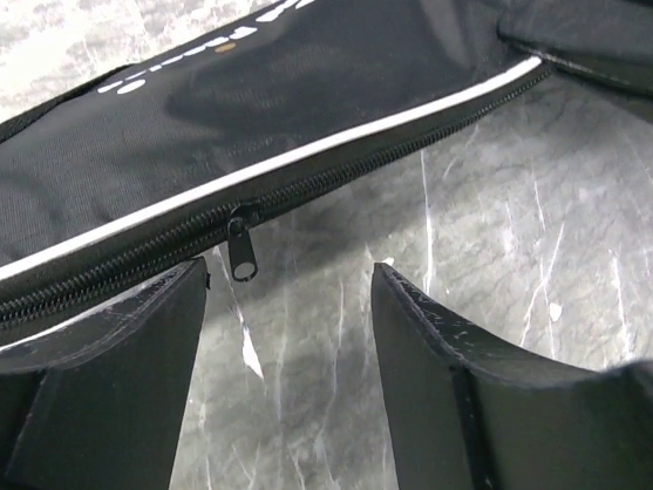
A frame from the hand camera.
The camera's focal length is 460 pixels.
Operator: Hooking the white piping at (517,72) and towing it leftward across the picture would take it which way, away from the centre or toward the centre?
A) away from the centre B) toward the centre
Robot: B)
Operator: If the robot pushed the white piping at (517,72) sideways toward the zipper at (229,222), would it push to the right or left, as seen by the camera?
A) left B) right
Robot: A)
Operator: Rotating the picture 90 degrees counterclockwise, which would sit farther left, the white piping at (517,72) or the zipper at (229,222)?
A) the white piping B) the zipper
Robot: A)
